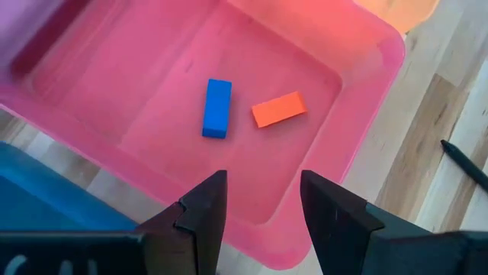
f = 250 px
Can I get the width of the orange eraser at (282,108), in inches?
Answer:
0.8 in
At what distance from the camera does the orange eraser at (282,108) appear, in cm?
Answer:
21.7 cm
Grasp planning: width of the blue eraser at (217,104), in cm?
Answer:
2.0 cm
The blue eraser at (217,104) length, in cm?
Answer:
4.9 cm
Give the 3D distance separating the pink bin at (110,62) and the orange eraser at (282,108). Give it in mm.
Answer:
154 mm
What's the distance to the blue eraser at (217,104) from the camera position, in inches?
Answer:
8.3 in
